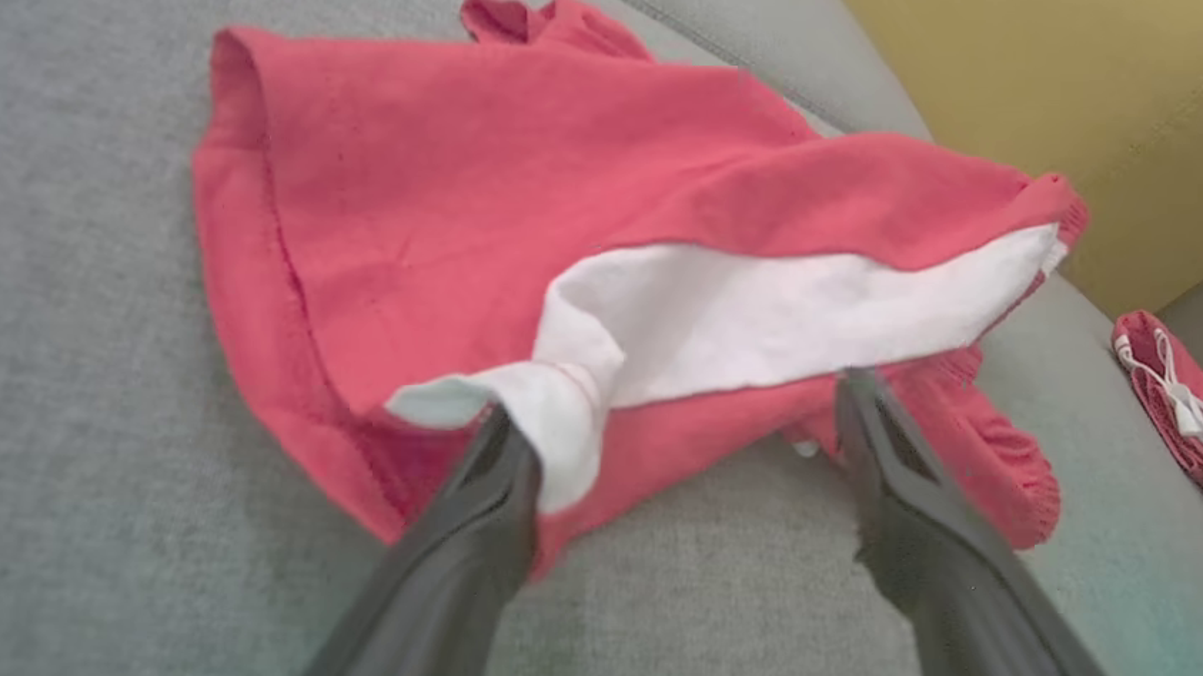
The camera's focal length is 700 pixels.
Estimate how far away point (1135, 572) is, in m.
0.28
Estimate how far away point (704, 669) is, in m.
0.14
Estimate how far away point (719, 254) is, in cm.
16.9
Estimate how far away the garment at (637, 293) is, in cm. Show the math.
True size: about 19.2 cm
Endpoints: (202, 253), (993, 326)
Apparent size = sqrt((993 - 202)^2 + (326 - 253)^2) = 794 px
Depth = focal length * true size / apparent size = 700 * 19.2 / 794 = 16.9 cm
